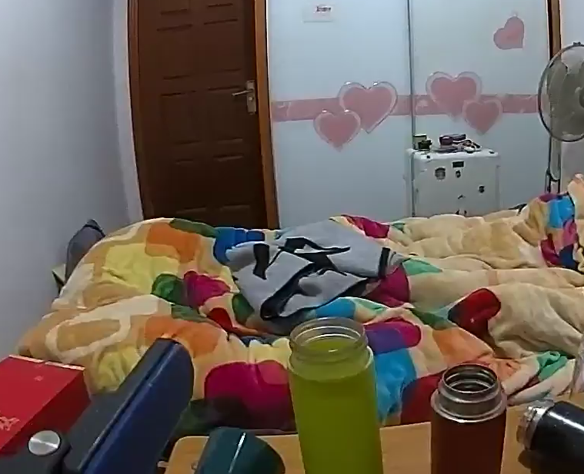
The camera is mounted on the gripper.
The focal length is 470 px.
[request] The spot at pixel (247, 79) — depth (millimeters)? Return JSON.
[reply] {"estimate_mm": 2797}
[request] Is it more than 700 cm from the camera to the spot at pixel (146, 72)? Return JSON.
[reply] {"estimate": false}
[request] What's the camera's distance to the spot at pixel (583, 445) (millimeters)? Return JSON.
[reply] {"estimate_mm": 321}
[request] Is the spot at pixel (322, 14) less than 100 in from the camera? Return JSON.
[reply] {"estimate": true}
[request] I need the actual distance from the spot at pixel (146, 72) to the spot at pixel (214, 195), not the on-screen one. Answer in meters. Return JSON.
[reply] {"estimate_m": 0.912}
